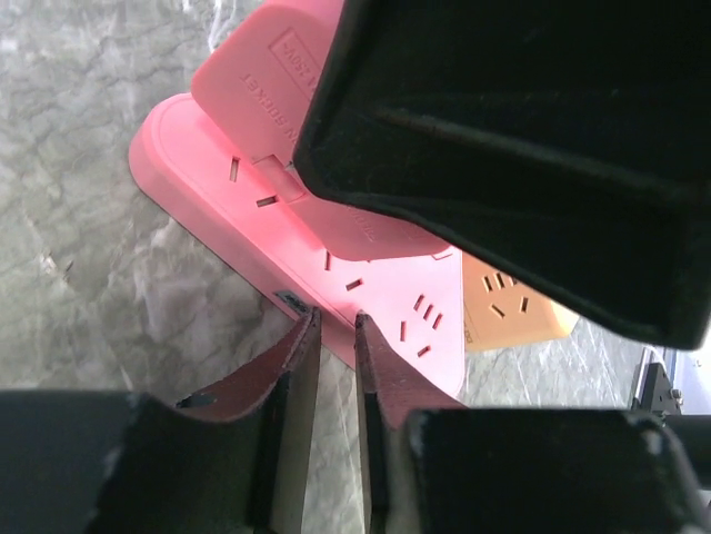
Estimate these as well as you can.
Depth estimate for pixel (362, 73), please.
Around 7.3 centimetres
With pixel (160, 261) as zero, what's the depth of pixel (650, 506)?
Around -11.2 centimetres
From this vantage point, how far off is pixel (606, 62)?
Around 5.0 centimetres
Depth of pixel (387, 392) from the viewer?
Around 8.2 centimetres
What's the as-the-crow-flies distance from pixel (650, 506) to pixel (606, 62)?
Around 4.6 centimetres
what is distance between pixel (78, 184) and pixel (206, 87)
Around 4.9 centimetres
